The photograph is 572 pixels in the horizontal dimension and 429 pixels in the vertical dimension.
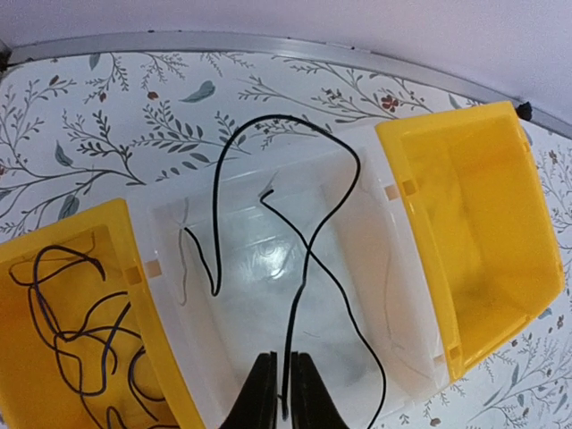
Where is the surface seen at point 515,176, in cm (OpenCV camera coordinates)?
(15.9, -2.3, 16.7)

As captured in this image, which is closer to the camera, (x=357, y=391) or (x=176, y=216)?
(x=176, y=216)

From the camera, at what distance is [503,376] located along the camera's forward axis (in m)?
0.213

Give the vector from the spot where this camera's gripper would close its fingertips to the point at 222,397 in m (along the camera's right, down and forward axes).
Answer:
(-0.029, 0.035, 0.029)

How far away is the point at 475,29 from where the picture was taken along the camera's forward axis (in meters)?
0.197

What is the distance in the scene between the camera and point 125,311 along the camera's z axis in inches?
7.01

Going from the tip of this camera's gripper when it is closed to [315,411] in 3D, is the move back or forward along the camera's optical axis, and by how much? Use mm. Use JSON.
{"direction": "back", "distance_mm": 33}

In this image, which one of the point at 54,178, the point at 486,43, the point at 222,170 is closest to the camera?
the point at 222,170

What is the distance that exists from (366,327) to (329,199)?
9.3 centimetres

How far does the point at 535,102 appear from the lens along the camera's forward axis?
278mm

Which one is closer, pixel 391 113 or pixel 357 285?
pixel 357 285

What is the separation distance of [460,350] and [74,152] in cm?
28.4

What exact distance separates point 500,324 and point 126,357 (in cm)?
27.4

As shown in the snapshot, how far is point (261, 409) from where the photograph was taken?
6.2 cm

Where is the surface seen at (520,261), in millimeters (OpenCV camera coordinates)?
(176, 38, 177)

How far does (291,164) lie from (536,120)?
359 millimetres

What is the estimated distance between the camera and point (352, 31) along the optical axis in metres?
0.235

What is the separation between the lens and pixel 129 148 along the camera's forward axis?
0.199 m

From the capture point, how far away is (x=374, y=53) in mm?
261

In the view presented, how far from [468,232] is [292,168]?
178 millimetres

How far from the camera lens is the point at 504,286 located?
0.198 metres

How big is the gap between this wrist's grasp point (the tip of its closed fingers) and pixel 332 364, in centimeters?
12.0

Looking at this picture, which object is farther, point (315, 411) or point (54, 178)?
point (54, 178)

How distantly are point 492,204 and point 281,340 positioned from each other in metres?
0.185

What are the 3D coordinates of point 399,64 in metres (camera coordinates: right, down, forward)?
(0.114, -0.142, 0.260)

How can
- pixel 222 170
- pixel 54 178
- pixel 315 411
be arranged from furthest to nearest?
pixel 54 178 → pixel 222 170 → pixel 315 411

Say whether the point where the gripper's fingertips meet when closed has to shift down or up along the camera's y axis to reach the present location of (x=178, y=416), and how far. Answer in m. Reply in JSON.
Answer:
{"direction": "down", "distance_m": 0.038}
